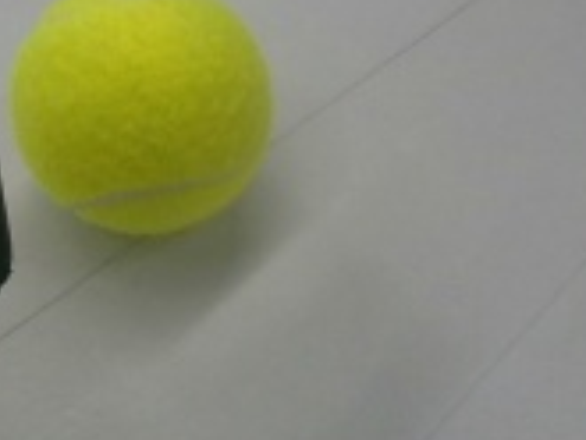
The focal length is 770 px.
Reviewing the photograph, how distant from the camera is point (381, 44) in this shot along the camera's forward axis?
26.7cm

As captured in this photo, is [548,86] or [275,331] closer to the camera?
[275,331]

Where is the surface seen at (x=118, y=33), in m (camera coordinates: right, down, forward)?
(-0.039, -0.042, 0.172)

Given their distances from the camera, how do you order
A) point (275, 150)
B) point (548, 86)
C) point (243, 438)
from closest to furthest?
point (243, 438) → point (275, 150) → point (548, 86)

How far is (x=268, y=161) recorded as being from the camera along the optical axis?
235mm

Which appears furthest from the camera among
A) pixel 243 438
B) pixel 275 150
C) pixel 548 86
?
pixel 548 86

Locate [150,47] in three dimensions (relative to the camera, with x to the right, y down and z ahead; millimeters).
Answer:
(-32, -39, 172)

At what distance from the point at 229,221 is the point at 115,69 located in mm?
64

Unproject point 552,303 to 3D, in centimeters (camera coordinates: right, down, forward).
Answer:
(7.2, 2.3, 21.1)

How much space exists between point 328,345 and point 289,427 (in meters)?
0.02

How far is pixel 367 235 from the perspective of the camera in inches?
8.69

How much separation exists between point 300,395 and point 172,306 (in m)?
0.04

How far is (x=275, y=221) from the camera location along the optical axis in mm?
222

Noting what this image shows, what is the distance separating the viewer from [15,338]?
0.645 feet

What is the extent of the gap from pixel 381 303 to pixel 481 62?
0.344 ft

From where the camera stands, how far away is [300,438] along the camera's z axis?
0.611 ft

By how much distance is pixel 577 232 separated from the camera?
0.739 ft

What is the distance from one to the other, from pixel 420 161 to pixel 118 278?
97mm

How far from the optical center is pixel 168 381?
0.19m

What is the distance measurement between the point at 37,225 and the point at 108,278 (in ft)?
0.09

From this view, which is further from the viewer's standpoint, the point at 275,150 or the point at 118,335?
the point at 275,150

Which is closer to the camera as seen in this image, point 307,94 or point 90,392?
point 90,392

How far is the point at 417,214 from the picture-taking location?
0.23 metres
